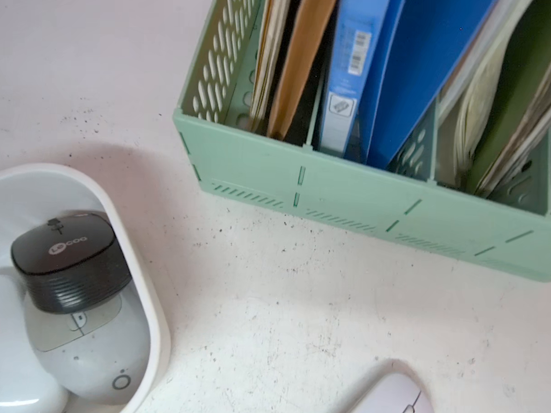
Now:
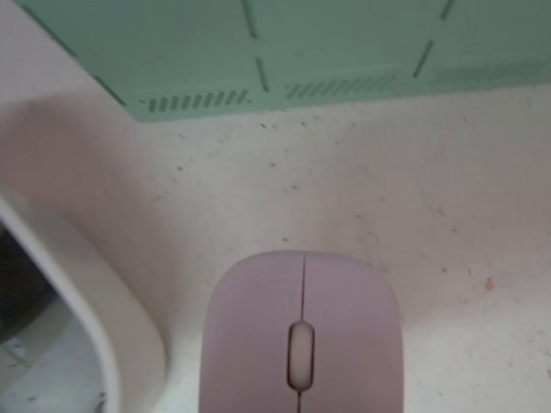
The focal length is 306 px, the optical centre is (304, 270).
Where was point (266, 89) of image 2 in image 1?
[295, 205]
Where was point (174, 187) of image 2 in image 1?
[213, 242]
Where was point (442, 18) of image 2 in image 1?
[405, 214]
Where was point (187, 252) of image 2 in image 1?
[207, 289]
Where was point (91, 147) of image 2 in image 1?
[164, 195]
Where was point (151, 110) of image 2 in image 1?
[215, 189]
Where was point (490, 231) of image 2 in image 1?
[411, 341]
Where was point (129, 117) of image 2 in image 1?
[197, 185]
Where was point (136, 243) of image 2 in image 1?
[173, 270]
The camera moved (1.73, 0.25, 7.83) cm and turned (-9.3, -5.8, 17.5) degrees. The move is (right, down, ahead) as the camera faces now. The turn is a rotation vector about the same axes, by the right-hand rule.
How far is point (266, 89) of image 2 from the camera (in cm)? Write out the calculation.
In image 1: (295, 205)
Lens distortion: small, but non-square pixels can throw off triangulation
Depth ≈ 16.8 cm
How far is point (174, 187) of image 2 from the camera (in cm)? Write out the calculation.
In image 1: (213, 242)
Lens distortion: small
Without the rotation = (213, 242) rotated by (9.3, 5.8, -17.5) degrees = (232, 217)
Disparity in x = 232 − 174 = 58 px
Pixels from centre = 232 − 304 = -72 px
Depth = (focal length × move right − pixels from centre × move ahead) ÷ disparity = (306 × 1.73 − (-72) × 7.83) ÷ 58 = (529.38 − (-563.76)) ÷ 58 = 1093.14 ÷ 58 = 18.8 cm
